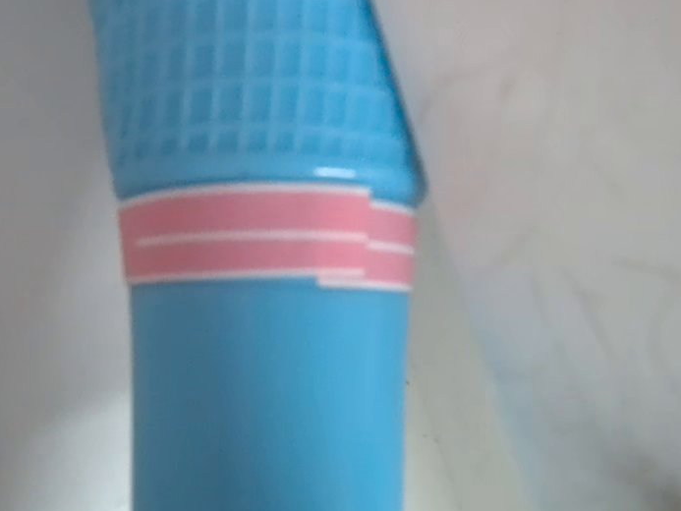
Measured in 3D, the distance from the surface at <204, 182> to the blue plastic microphone at pixel <265, 415> is 0.023 m.
distance from the surface at <293, 102> to the surface at <163, 243> is roughly 0.019 m
The blue plastic microphone at pixel <265, 415> is at a depth of 0.065 m.
The surface at <188, 143> lies at roughly 0.065 m from the camera.
distance from the surface at <235, 330> to the surface at <555, 35> is roughly 0.038 m
The z-distance from the camera to the surface at <163, 243> is 0.067 m.
The surface at <216, 153> and the surface at <188, 143> sit about 0.003 m from each other.
In this image, the depth of the surface at <293, 102> is roughly 0.064 m.
